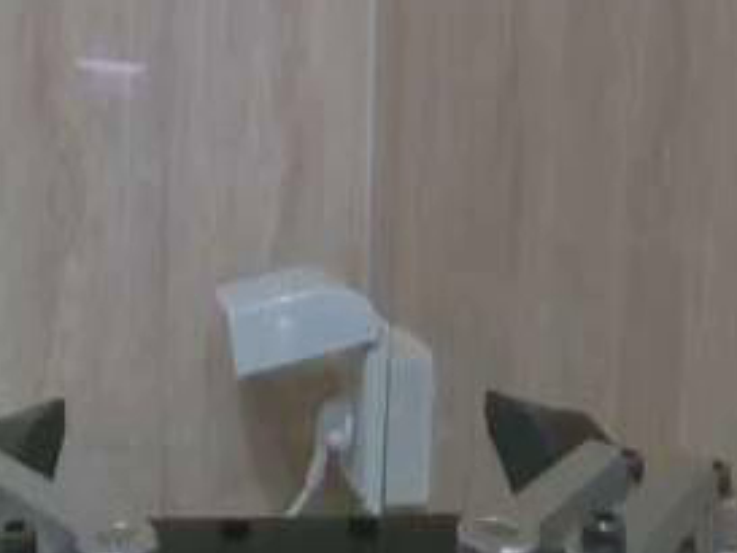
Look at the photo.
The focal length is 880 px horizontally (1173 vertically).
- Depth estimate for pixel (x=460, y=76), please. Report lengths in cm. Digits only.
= 60.8
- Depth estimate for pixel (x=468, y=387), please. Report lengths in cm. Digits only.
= 60.0
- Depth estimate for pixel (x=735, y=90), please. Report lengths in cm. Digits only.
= 36.7
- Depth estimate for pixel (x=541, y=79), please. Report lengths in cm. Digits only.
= 50.9
